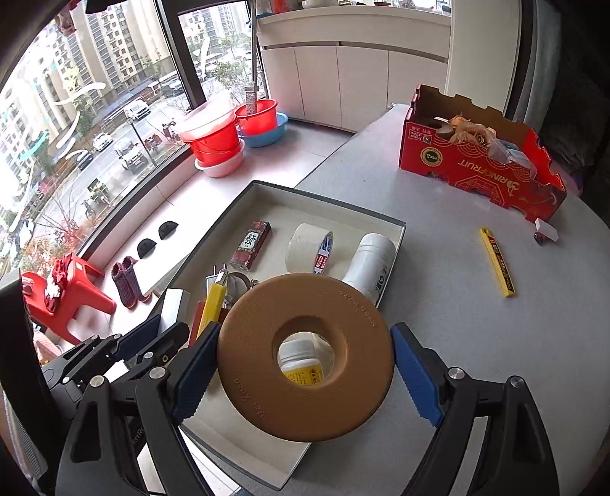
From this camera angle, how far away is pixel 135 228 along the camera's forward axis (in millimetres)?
1164

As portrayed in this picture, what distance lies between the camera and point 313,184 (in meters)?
0.334

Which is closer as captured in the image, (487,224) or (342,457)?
(342,457)

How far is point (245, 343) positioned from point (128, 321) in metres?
1.139

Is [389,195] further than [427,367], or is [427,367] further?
[389,195]

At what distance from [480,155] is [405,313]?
9.64 inches

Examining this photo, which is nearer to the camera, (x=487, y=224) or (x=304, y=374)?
(x=304, y=374)

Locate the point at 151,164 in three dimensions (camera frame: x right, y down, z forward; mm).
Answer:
(-988, -611, 1161)

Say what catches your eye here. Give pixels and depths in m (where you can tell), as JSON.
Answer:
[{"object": "tan ring-shaped disc", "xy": [259, 366]}, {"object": "red cardboard fruit box", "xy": [480, 168], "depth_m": 0.253}, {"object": "grey table", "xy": [477, 343], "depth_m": 0.190}, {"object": "yellow blade case", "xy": [498, 261], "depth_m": 0.223}]

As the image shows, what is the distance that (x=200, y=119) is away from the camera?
3.026 feet

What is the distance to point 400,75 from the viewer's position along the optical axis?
30.71 inches

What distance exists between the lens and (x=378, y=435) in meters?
0.164

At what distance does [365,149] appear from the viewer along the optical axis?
1.221 ft

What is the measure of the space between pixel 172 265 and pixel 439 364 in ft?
2.784

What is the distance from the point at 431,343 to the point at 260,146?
149.5cm

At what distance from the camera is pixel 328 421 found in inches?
3.21

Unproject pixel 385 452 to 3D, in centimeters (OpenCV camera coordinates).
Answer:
(7.1, 17.4, 15.3)

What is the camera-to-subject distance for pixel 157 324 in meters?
0.164
